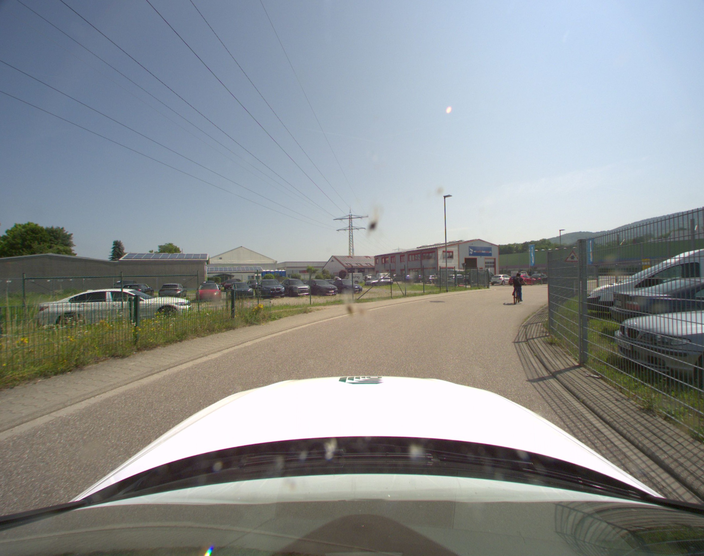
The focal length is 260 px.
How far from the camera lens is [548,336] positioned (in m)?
6.42

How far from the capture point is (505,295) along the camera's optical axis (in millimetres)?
18206

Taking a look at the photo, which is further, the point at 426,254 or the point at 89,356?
the point at 426,254

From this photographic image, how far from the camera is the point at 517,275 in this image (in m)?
13.7

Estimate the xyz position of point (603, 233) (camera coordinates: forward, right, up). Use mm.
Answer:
(3703, 3472, 601)

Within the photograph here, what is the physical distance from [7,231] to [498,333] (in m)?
103

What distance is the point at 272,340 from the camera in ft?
20.7

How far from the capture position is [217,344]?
5.81 m

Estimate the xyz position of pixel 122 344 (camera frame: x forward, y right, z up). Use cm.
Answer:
(493, -440, -125)

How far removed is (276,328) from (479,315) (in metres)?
7.39

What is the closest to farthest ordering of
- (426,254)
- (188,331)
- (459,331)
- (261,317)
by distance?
(188,331)
(459,331)
(261,317)
(426,254)

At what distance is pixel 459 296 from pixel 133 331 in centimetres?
1648

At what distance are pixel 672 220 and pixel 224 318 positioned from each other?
908cm

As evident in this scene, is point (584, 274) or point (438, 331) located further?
point (438, 331)

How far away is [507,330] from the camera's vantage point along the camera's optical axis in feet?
23.9

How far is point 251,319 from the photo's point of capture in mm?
8093

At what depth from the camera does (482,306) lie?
12.8 meters

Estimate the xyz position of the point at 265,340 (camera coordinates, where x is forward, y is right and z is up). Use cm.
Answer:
(620, -215, -149)

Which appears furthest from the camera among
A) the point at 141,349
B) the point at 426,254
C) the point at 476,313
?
the point at 426,254

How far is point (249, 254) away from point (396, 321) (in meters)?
77.9

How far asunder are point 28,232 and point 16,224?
1082cm

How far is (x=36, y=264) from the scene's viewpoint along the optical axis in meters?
31.8

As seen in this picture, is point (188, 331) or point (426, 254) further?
point (426, 254)
